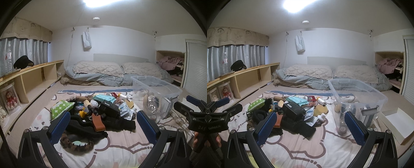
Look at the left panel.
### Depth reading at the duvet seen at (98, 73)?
98.7 centimeters

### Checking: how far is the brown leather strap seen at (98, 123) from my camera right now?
33.7 centimeters

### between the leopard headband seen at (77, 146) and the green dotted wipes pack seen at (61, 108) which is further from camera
The green dotted wipes pack

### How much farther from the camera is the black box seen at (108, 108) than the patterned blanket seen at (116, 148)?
12.1 centimeters

